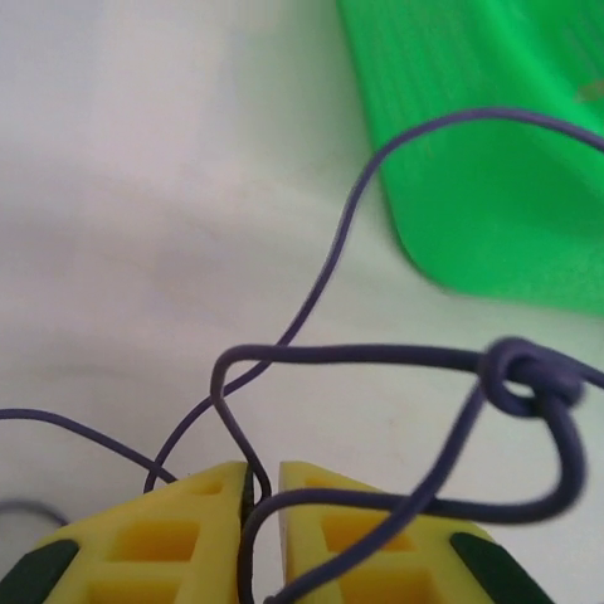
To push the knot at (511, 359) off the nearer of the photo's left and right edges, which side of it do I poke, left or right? left
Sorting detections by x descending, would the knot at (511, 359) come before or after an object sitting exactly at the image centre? before
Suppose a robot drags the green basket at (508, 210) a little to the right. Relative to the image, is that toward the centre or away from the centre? away from the centre
